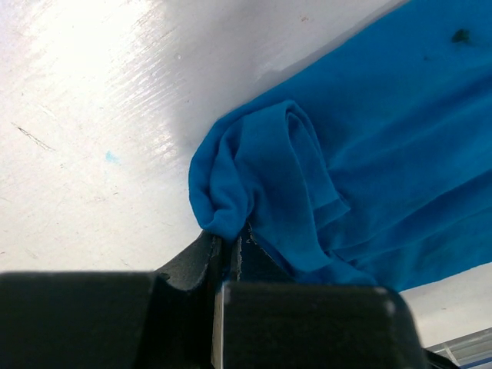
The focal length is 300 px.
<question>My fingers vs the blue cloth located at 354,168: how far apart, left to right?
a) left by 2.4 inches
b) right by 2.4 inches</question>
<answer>b</answer>
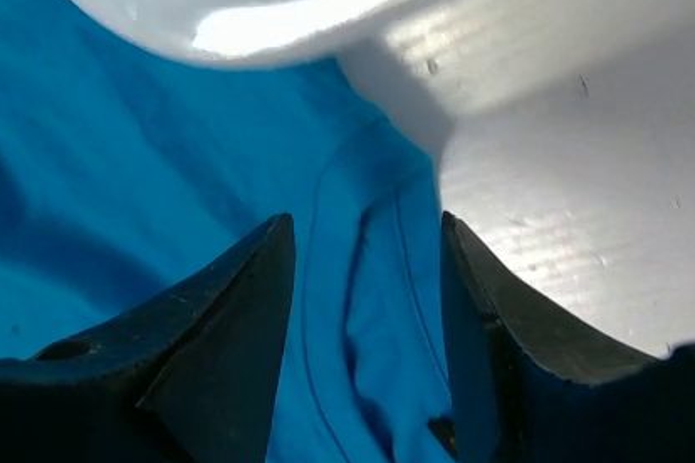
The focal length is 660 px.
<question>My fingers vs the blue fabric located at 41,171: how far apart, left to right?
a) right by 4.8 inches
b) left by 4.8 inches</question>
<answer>b</answer>
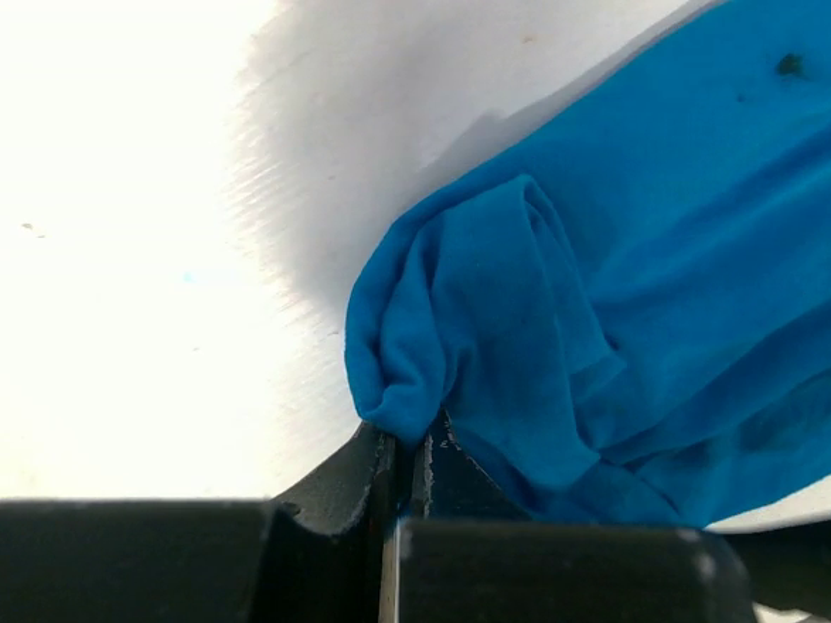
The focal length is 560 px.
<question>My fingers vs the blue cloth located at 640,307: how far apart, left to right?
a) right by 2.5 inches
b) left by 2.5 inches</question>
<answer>a</answer>
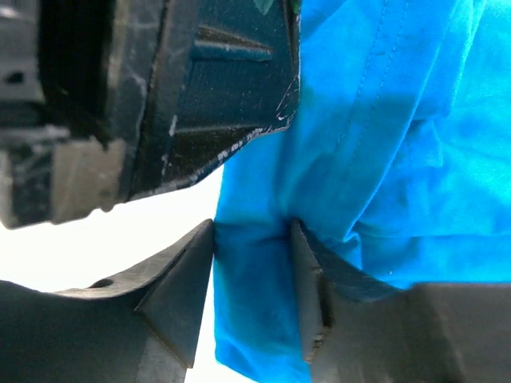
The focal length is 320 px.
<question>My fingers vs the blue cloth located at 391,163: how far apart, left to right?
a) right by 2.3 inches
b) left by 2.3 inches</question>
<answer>a</answer>
